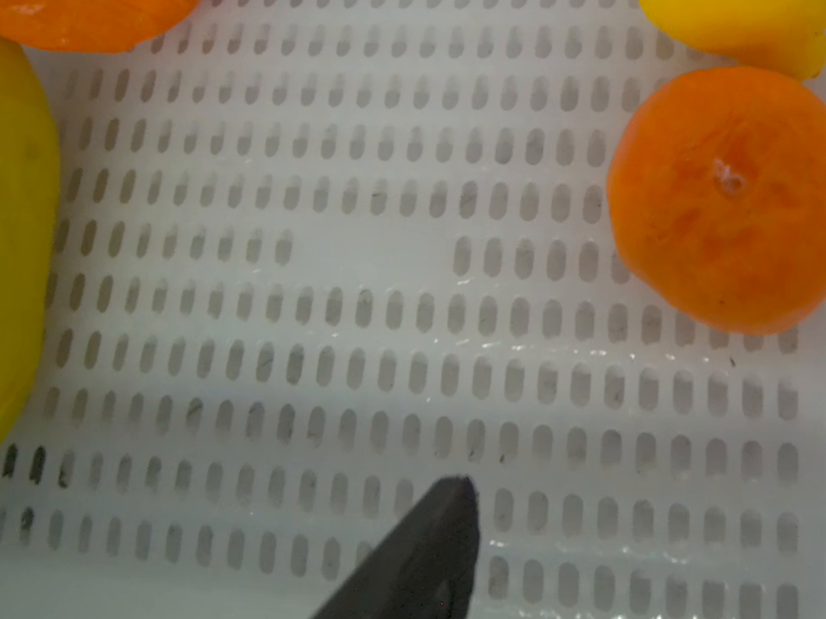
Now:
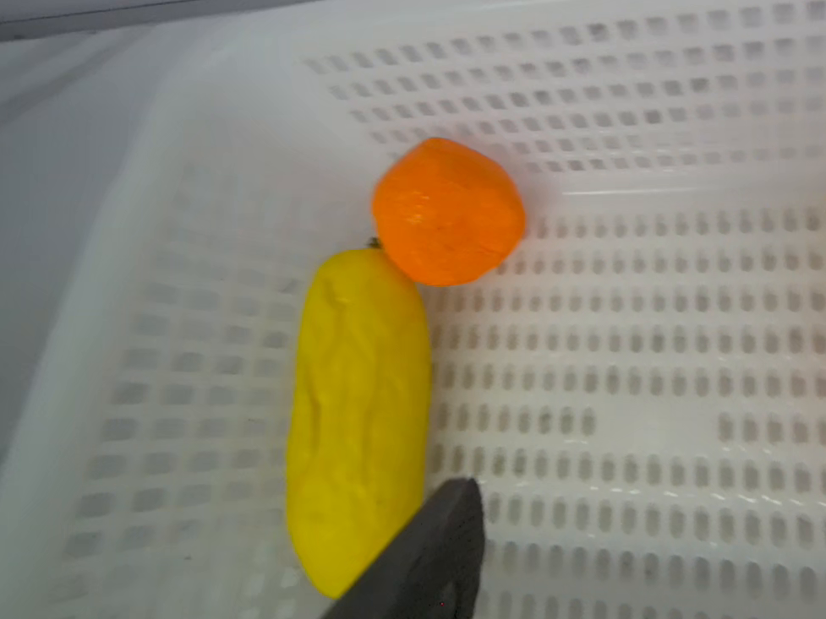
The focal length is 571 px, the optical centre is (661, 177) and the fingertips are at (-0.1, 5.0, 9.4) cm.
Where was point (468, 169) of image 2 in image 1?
out of view
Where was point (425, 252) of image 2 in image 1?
out of view
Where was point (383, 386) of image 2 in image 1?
out of view
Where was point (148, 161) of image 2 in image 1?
out of view
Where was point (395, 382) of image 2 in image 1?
out of view
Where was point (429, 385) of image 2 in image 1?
[58, 193]
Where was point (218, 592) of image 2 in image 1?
out of view
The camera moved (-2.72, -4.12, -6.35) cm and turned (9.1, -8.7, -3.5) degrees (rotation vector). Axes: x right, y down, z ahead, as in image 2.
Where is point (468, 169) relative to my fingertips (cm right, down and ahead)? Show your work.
Same point in image 1: out of view, so can't triangulate
Estimated depth ≈ 23.7 cm
Right of the camera = (x - centre x) * depth / focal length = (468 - 661) * 23.7 / 571 = -8.0 cm
Down from the camera = (y - centre y) * depth / focal length = (169 - 177) * 23.7 / 571 = -0.3 cm
From the fingertips = (right, down, depth) - fingertips = (-8.0, -0.3, 23.7) - (-0.1, 5.0, 9.4) = (-7.9, -5.3, 14.3) cm
Between the fingers? no
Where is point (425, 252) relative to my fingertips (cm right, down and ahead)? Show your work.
Same point in image 1: out of view, so can't triangulate
Estimated depth ≈ 23.4 cm
Right of the camera ≈ -9.7 cm
Down from the camera ≈ 2.9 cm
From the fingertips = (right, down, depth) - fingertips = (-9.7, 2.9, 23.4) - (-0.1, 5.0, 9.4) = (-9.6, -2.1, 14.0) cm
Between the fingers? no
